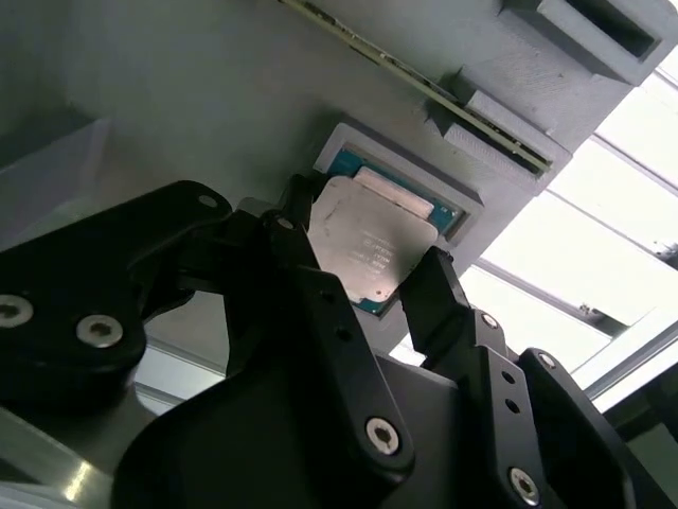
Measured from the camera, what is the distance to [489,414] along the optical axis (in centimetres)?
8.1

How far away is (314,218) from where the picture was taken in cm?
14.4

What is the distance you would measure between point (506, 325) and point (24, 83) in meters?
0.21

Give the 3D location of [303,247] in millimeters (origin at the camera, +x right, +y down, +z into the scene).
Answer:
(-9, -1, 112)

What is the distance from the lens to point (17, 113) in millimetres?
142

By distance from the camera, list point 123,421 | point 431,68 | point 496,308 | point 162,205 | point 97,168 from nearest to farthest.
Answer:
point 123,421, point 162,205, point 431,68, point 97,168, point 496,308

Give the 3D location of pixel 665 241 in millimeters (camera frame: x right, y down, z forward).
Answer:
(132, -4, 167)

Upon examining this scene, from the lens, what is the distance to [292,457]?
6.3cm

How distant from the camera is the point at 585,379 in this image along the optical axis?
0.678 ft

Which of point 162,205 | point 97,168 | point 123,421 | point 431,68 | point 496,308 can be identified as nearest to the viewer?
point 123,421

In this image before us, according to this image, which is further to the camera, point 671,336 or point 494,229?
point 671,336

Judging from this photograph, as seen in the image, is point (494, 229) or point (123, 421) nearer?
point (123, 421)

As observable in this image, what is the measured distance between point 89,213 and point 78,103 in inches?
1.67

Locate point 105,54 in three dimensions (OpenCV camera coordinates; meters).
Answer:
(-0.073, -0.062, 0.131)

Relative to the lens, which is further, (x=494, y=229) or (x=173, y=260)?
(x=494, y=229)

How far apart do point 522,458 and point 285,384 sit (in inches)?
1.73

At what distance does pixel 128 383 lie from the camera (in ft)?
0.21

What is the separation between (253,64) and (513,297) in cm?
14.0

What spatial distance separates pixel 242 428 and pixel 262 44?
11.1cm

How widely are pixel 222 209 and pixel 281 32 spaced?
0.06 m

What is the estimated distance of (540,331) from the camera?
0.634 ft

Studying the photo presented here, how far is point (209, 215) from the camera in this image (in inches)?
4.24

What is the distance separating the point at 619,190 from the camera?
6.12 inches
